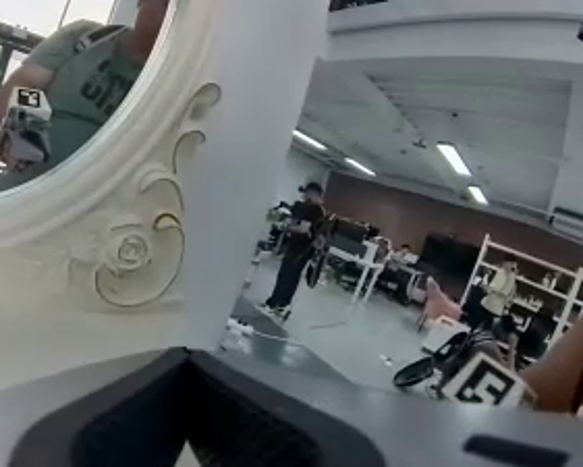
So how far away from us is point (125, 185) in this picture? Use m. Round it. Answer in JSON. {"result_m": 0.31}
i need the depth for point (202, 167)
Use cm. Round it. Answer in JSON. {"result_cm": 39}
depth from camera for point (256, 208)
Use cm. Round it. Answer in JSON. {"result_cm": 53}
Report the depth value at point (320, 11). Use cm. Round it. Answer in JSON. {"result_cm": 51}
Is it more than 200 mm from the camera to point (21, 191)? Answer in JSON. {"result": true}
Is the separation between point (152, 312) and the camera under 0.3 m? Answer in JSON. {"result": false}
